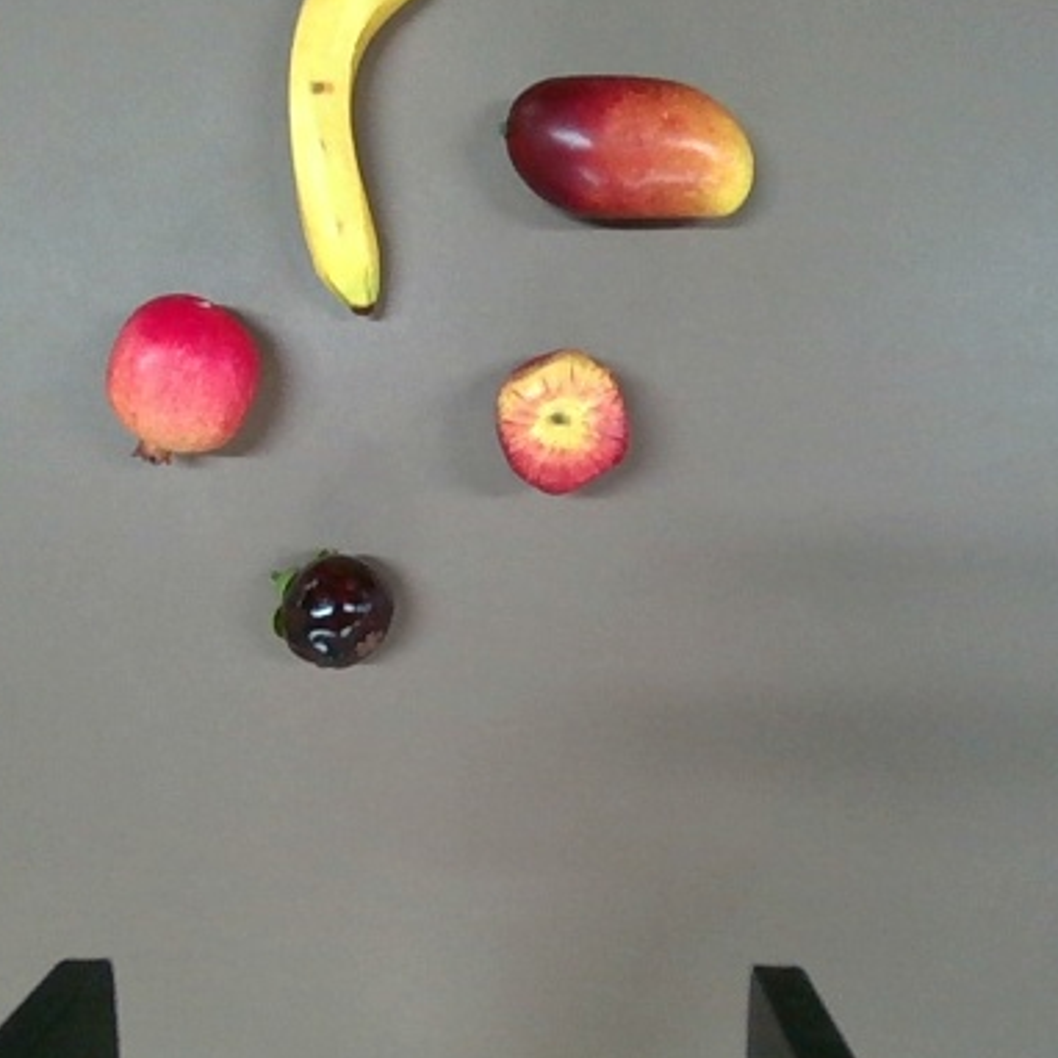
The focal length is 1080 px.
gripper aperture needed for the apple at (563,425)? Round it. Somewhere near 6 cm.
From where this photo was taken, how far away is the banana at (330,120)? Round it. I'd estimate 52 cm.
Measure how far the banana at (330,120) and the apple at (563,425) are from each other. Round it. Straight line: 19 cm.
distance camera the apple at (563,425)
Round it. Its depth is about 52 cm.
